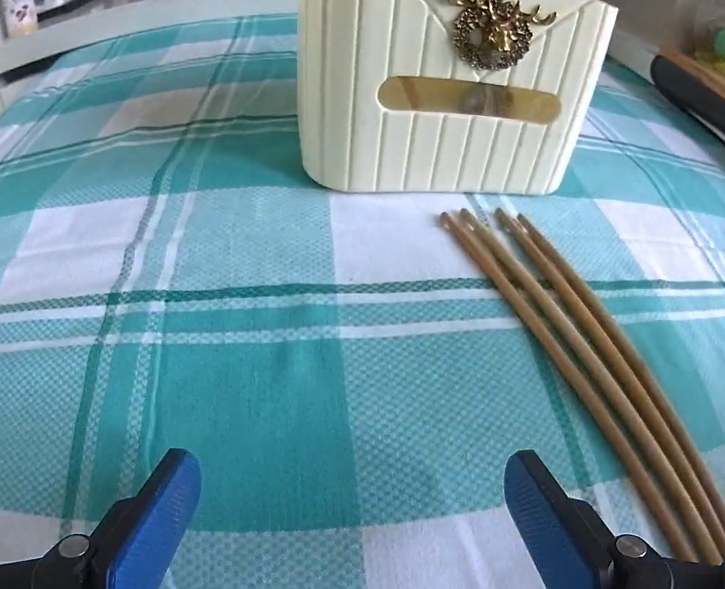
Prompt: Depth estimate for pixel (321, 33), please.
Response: 0.171 meters

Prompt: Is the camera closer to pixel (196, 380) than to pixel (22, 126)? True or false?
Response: true

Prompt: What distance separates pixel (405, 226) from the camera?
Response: 0.214 meters

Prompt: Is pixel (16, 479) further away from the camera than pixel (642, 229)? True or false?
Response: false

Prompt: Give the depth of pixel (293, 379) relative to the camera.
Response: 0.153 meters

